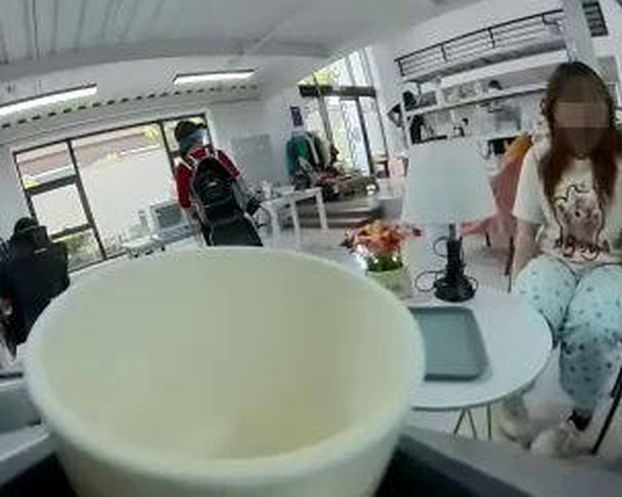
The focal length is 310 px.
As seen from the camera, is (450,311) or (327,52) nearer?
(450,311)

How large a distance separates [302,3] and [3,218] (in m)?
4.916

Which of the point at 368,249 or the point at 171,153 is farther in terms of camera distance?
the point at 171,153

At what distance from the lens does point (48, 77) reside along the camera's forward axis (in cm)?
245.9

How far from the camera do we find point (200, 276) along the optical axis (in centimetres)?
9.3

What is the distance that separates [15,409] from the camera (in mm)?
91

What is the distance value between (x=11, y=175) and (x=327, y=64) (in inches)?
203.79

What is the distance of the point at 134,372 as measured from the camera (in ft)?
0.263

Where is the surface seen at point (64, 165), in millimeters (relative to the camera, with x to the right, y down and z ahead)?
(-3684, -1402, 3731)

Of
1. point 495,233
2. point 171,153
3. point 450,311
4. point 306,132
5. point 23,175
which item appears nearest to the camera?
point 450,311

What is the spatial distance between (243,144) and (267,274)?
18.264 feet

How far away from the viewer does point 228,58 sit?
12.311ft

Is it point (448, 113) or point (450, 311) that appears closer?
point (450, 311)

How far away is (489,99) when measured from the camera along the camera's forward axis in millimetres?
3174

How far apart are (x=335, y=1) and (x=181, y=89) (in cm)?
284.1

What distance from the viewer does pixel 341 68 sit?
5.620 meters

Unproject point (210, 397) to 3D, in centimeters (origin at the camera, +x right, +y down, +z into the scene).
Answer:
(-3.3, 5.2, 9.6)

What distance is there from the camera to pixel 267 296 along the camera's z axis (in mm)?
98

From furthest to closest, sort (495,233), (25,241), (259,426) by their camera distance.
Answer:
(495,233), (25,241), (259,426)

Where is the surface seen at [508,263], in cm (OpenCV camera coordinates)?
(155.1, 9.6, 237.5)

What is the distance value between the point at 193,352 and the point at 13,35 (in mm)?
3423

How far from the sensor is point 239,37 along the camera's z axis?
352.8cm

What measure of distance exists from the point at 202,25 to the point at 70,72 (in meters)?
1.532
